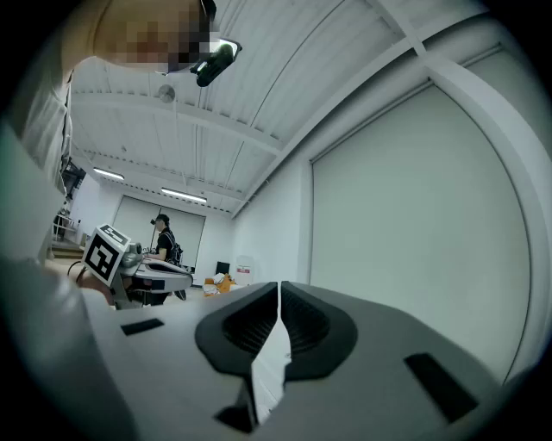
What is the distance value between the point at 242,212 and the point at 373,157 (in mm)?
3843

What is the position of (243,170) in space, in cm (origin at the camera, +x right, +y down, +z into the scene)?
(-68.8, -98.7, 250.5)

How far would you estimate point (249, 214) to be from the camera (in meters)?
3.248

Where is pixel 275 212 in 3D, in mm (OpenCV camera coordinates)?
(-30, -104, 1844)

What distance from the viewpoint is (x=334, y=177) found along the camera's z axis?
1.219 m

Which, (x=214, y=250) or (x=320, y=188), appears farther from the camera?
(x=214, y=250)

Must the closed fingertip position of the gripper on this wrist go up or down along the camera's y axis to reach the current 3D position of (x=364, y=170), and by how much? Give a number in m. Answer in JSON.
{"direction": "up", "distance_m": 0.453}

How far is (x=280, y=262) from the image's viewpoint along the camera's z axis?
1.403 m

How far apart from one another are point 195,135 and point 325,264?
2.498m

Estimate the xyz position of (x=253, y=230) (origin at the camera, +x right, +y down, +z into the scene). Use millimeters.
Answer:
(-498, 220, 2613)

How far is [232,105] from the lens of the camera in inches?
48.90

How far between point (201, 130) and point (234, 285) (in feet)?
8.022

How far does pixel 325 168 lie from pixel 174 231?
532.9 cm

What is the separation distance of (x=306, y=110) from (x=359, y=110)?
2.065 feet

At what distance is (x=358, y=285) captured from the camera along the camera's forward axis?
2.456ft

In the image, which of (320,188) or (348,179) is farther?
(320,188)

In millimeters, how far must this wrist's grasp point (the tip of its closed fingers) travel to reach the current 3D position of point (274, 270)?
1467

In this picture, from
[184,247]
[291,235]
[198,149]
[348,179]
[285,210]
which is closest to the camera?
[348,179]

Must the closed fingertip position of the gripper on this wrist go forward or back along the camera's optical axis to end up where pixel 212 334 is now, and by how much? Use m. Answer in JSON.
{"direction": "back", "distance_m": 0.060}

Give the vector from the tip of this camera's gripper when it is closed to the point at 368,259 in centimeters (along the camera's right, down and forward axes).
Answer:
(60.9, 21.3, 63.6)

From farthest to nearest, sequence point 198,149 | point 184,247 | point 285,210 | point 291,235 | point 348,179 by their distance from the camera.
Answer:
point 184,247
point 198,149
point 285,210
point 291,235
point 348,179

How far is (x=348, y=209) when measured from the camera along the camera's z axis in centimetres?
98.8

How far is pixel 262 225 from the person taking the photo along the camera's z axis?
2.200 meters

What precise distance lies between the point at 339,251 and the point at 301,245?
1.195 feet

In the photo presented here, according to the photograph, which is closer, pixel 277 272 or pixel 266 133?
pixel 277 272

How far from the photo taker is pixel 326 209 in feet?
3.985

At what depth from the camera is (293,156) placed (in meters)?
1.768
